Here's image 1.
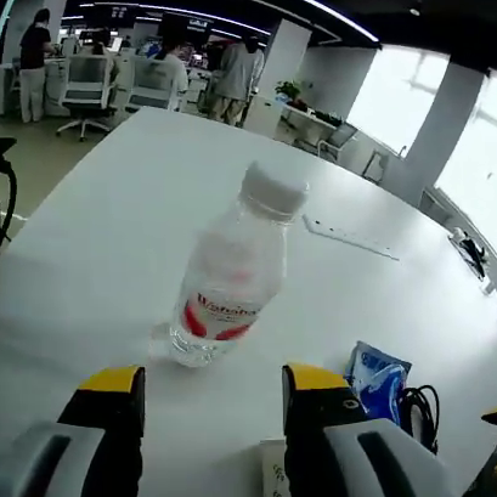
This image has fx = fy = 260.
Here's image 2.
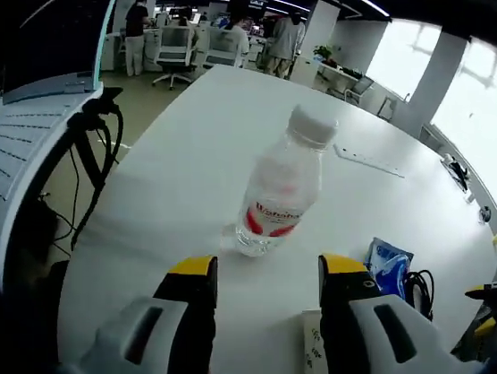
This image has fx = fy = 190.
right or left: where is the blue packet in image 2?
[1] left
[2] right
[2]
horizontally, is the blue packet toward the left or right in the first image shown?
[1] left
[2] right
[2]
